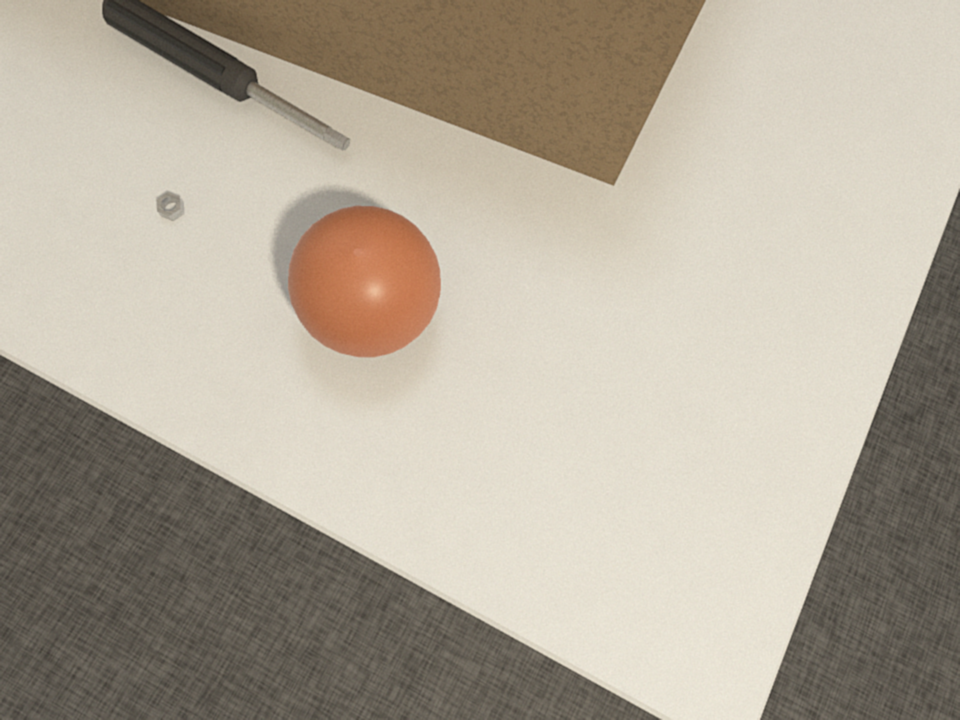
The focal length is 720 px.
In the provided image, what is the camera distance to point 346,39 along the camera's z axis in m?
0.292

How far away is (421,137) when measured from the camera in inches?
12.54

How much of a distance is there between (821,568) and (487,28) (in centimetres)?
116.1

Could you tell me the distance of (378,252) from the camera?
9.60 inches

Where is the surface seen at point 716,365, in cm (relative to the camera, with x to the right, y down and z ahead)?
(9.9, 0.2, 30.0)

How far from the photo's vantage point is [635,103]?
0.263 metres

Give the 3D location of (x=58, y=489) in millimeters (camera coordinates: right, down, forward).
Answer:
(-662, 203, 1128)

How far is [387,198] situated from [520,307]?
0.075 m

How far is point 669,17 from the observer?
22.1cm

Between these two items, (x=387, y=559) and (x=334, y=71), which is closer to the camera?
(x=387, y=559)

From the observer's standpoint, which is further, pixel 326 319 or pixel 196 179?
pixel 196 179

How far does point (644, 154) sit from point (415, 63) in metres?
0.109

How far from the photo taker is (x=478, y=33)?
260 mm

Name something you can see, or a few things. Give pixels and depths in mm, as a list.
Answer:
- screwdriver (206, 62): 303 mm
- ball (364, 281): 242 mm

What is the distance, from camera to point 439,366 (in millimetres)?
293

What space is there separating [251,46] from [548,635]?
11.09 inches

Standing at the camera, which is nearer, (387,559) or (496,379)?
(387,559)

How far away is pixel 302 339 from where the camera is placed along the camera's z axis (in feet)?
0.958
